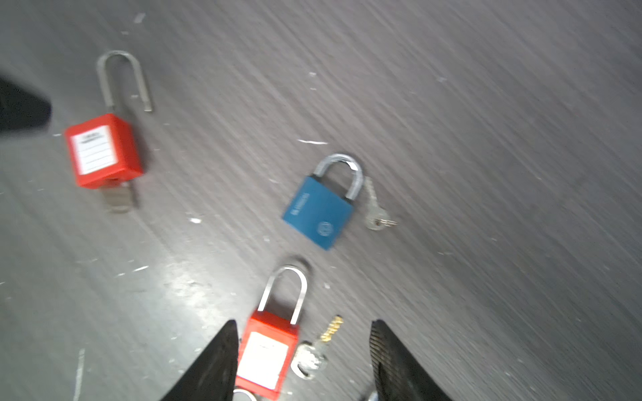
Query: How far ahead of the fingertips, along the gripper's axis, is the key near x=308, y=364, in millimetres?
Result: 45 mm
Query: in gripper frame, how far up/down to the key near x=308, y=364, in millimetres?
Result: down: 103 mm
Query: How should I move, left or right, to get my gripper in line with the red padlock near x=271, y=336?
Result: left
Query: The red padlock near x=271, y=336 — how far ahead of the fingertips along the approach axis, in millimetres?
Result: 43 mm
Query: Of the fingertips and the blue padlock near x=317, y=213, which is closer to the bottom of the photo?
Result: the fingertips
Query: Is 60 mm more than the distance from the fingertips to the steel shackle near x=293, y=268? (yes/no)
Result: no
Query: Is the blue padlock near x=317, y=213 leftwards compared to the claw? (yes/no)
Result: no
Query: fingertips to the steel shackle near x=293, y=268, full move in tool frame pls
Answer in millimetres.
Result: left: 9 mm / down: 35 mm / forward: 74 mm
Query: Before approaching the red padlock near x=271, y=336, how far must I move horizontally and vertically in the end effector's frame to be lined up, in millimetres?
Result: left: 24 mm / down: 67 mm
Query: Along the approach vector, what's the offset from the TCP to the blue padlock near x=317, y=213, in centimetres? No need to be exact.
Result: 9 cm
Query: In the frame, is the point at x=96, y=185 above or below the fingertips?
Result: above
